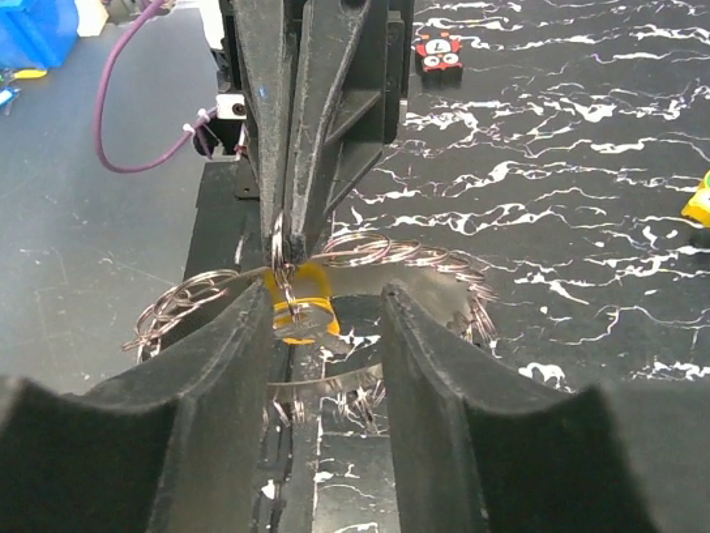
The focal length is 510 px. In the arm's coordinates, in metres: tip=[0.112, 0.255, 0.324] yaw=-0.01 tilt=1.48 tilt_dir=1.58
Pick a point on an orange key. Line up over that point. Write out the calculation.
Orange key: at (300, 301)
Going straight down, the gripper lands at: (373, 474)
Gap right in the image: about -0.008 m
Gap up in the image: about 0.000 m
Image right, in the arm's axes = (cos(yaw), sin(yaw)) = (cos(-0.01), sin(-0.01)) = (1.000, -0.010)
Image up, in the arm's axes = (-sin(yaw), cos(yaw)) = (0.010, 1.000)
Move = gap right * image right + gap up * image up = -0.008 * (1.000, -0.010) + 0.000 * (0.010, 1.000) = (-0.008, 0.000) m
New position = tip + move = (0.112, 0.255) + (-0.008, 0.000) = (0.104, 0.255) m
Length of the move = sqrt((-0.008)^2 + 0.000^2) = 0.008 m
Lined up to begin with (within 0.02 m)? 0.008 < 0.02, so yes
